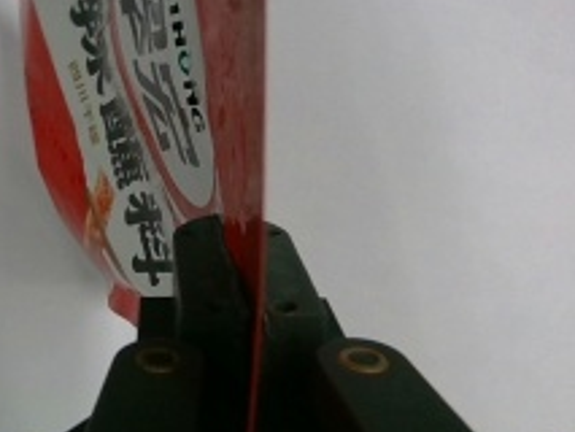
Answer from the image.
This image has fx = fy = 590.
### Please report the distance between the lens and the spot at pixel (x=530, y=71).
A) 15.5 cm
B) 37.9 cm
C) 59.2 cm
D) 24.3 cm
B) 37.9 cm

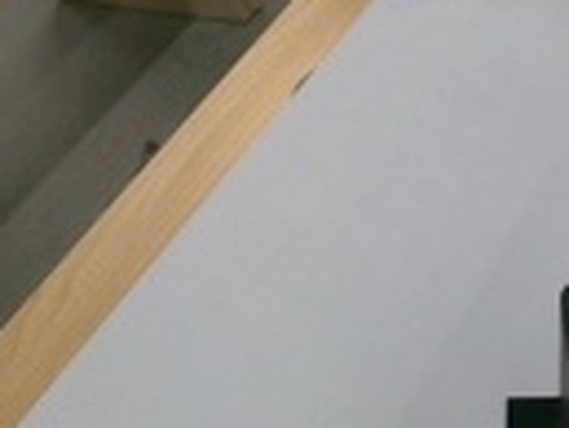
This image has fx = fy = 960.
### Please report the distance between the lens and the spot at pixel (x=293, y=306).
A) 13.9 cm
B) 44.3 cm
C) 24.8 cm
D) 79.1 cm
B) 44.3 cm

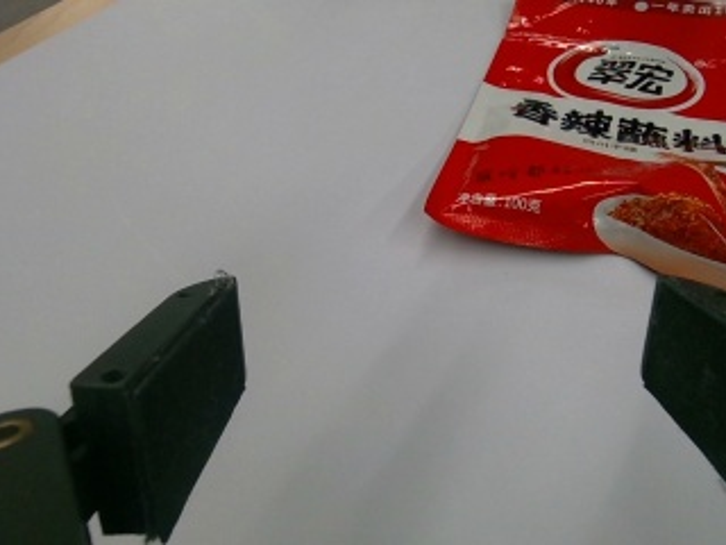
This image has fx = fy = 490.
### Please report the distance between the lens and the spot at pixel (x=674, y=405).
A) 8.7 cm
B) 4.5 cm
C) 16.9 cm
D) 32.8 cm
A) 8.7 cm

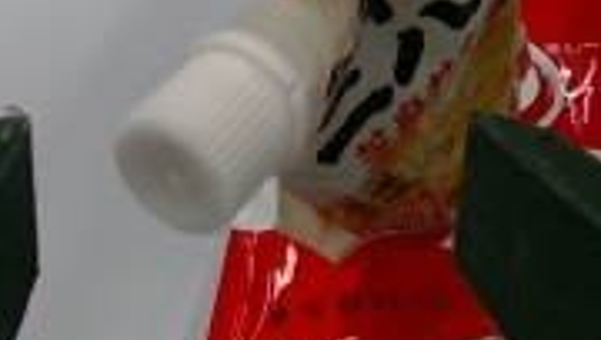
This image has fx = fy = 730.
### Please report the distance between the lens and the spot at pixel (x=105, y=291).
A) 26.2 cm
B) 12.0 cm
A) 26.2 cm

